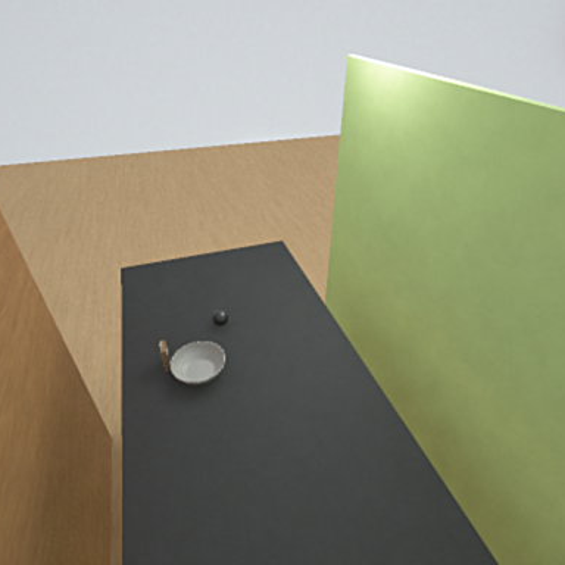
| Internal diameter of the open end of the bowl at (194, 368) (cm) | 12.2 |
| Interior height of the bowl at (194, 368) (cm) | 3.4 |
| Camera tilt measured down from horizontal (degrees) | 37 |
